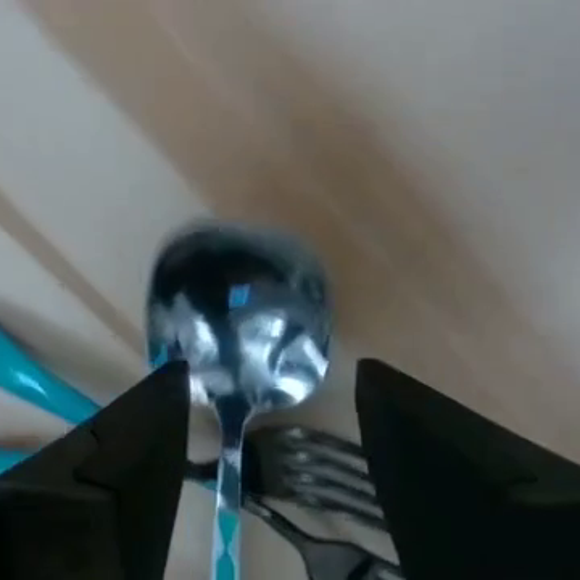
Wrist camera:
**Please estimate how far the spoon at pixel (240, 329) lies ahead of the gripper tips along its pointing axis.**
0.6 centimeters

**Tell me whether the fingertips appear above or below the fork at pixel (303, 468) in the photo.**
above

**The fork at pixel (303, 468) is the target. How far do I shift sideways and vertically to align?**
right by 1.0 centimeters and down by 3.8 centimeters

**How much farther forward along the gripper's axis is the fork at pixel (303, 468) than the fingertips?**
1.9 centimeters

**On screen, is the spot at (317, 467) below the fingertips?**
yes

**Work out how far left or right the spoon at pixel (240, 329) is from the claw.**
left by 0.8 centimeters

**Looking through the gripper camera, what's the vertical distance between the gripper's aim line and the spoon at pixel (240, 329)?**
up by 0.9 centimeters

